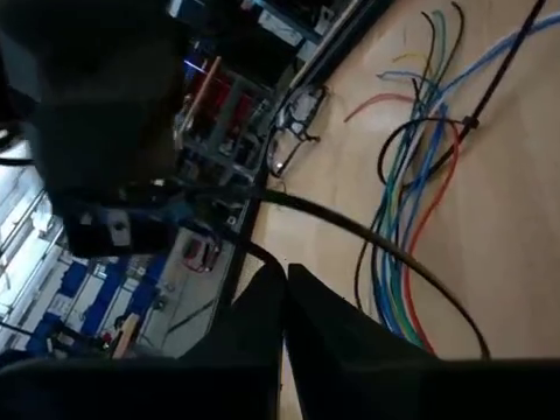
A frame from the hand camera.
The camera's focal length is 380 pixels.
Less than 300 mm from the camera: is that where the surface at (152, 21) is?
Yes
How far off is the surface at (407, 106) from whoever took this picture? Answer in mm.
331 mm
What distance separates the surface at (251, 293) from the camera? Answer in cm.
8.2 cm
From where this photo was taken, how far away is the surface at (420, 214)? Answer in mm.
253 mm
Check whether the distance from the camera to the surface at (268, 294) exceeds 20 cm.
No
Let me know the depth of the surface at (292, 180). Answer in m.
0.514 m
